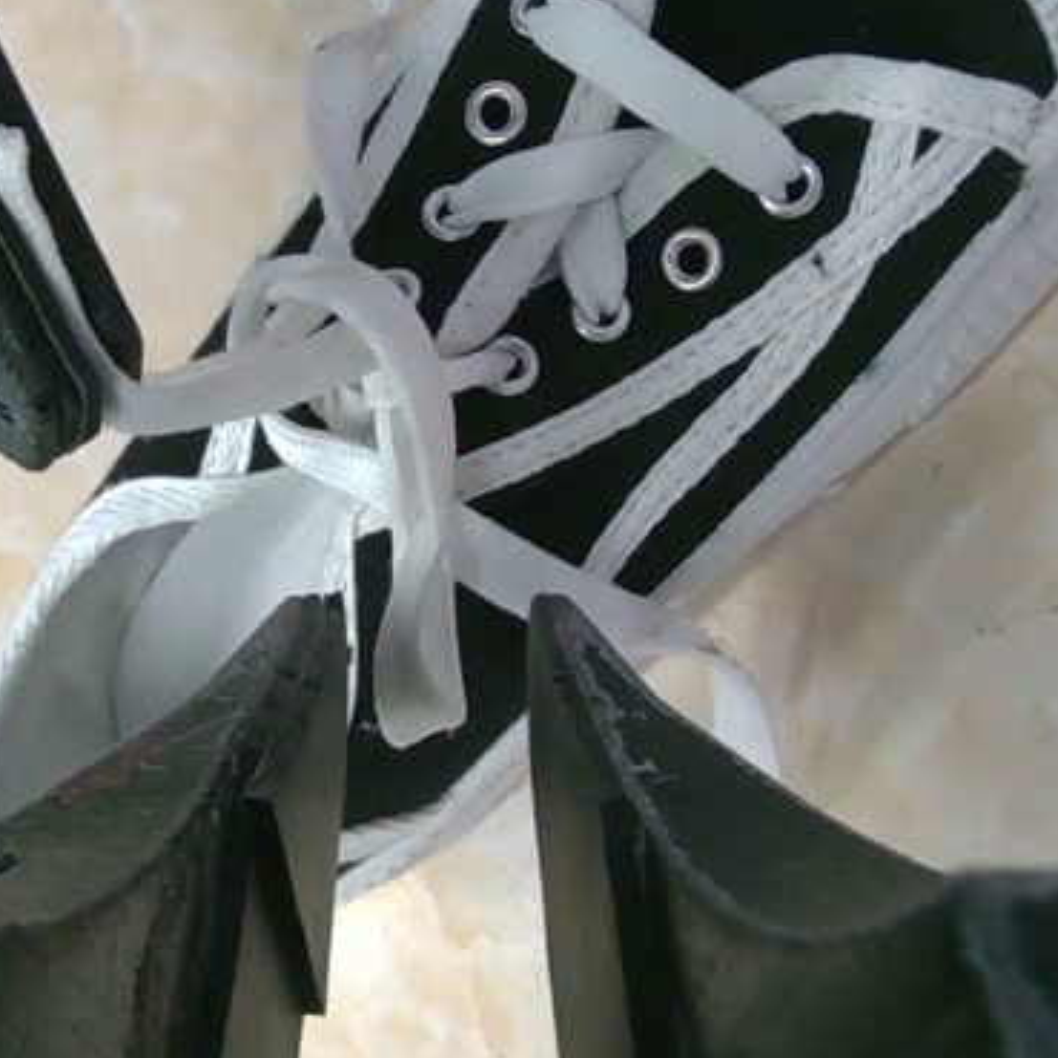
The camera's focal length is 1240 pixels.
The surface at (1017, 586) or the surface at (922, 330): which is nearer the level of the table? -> the surface at (1017, 586)
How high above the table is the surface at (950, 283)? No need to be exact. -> ~0.04 m
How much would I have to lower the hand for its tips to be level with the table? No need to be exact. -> ~0.08 m
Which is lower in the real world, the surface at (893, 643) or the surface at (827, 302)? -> the surface at (893, 643)
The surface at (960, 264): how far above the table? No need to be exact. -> ~0.04 m
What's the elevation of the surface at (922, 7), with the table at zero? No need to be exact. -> ~0.04 m
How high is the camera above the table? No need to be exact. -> ~0.21 m
